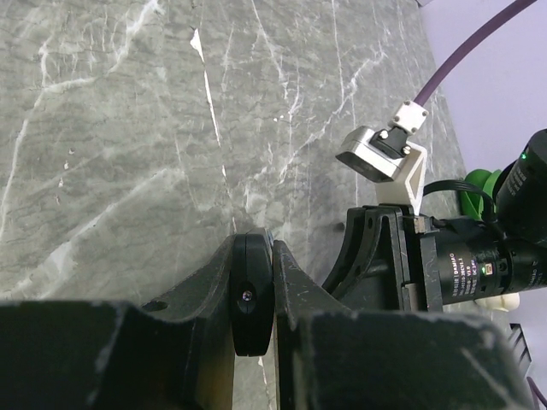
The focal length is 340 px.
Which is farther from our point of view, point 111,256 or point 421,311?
point 421,311

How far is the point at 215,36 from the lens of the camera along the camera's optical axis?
0.279 metres

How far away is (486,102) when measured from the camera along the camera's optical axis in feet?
2.186

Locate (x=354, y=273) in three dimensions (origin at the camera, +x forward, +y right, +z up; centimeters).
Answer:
(22.7, 5.5, -4.5)

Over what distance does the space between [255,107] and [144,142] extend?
112 mm

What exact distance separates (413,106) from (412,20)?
0.565 meters

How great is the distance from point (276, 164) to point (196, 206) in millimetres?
92

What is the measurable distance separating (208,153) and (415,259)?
16.1cm

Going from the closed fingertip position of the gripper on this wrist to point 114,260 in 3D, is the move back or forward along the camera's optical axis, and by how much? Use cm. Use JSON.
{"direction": "forward", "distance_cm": 3.6}

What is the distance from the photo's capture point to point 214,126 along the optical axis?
0.841ft

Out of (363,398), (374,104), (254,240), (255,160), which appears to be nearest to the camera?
(363,398)

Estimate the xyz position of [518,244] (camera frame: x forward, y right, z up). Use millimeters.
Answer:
(227, 169, -26)

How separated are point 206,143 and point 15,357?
0.225m

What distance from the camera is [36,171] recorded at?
17.0 cm

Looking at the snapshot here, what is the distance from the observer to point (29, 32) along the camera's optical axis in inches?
7.19

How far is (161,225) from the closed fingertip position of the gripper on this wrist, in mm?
87

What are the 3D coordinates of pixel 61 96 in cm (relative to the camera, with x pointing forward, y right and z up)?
(18.6, -11.9, 6.2)

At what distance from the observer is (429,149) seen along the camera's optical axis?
0.554m

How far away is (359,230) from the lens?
0.823 feet

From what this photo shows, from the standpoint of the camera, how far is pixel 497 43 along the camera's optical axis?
2.128 feet

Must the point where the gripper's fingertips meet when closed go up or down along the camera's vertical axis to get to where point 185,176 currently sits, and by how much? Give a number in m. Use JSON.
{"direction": "up", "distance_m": 0.039}

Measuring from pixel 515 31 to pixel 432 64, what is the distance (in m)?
0.150

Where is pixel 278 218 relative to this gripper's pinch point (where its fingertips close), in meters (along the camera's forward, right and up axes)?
(0.129, 0.011, 0.008)

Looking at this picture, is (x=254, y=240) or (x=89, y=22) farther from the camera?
(x=89, y=22)

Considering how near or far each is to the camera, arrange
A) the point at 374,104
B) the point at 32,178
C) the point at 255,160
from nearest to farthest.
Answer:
the point at 32,178 < the point at 255,160 < the point at 374,104

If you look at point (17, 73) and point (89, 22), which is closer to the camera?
point (17, 73)

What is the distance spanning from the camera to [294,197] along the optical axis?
299 millimetres
